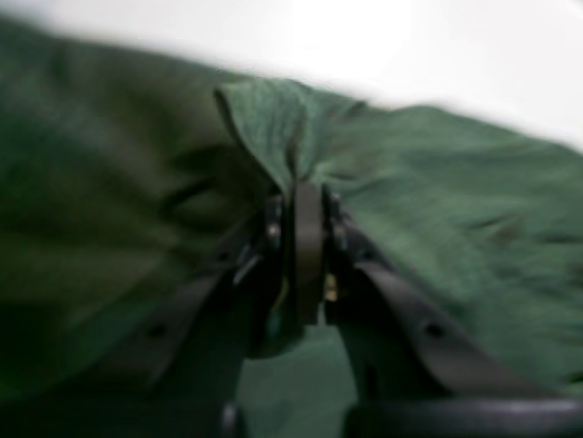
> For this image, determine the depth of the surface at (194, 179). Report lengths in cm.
Looks like 15.7 cm.
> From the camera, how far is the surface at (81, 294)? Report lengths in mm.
134 mm, roughly.
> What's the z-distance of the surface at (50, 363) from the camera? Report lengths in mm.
Looks like 127 mm.
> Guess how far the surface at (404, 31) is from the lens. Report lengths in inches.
9.6 in from the camera.
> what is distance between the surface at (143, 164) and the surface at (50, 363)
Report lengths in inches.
About 3.5 in, straight-line.
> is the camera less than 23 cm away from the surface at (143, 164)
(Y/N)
Y
